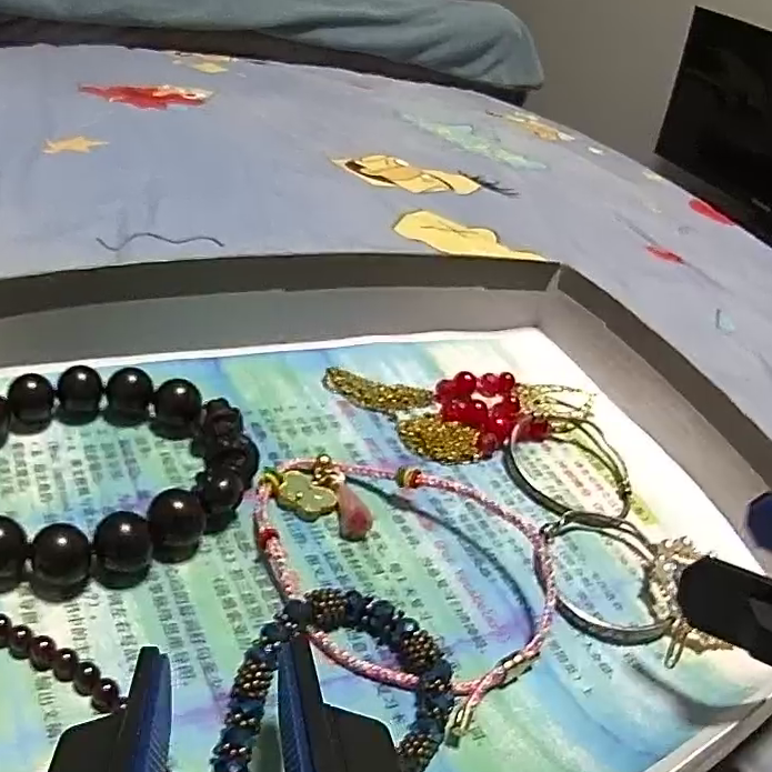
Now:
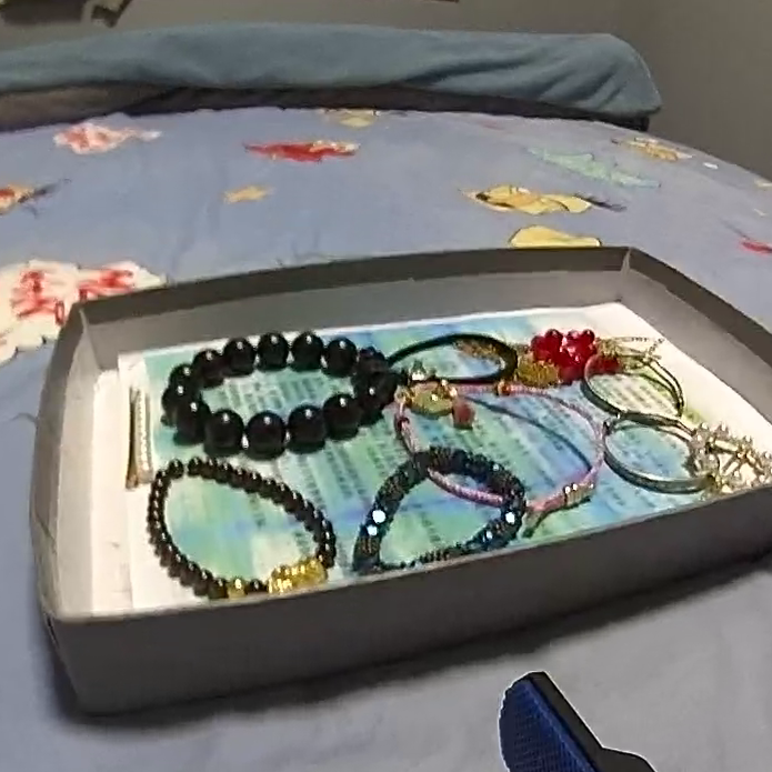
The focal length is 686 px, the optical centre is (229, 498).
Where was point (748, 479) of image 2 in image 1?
hidden
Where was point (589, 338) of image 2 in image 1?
[508, 384]
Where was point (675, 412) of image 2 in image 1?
[621, 505]
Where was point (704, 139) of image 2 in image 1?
[573, 119]
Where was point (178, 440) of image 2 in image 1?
out of view
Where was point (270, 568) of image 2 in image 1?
out of view
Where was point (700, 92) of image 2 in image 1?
[576, 73]
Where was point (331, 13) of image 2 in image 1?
out of view
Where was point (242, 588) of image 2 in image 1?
out of view
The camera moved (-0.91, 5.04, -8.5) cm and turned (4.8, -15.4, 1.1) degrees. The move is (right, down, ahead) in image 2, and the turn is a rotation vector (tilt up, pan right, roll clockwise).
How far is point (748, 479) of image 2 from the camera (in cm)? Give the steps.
Same point in image 1: hidden, so can't triangulate
Depth by eye: about 20.6 cm
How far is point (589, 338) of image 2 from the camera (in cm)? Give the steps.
Same point in image 1: (508, 384)
Lens distortion: too large to triangulate
Depth by eye: about 29.0 cm
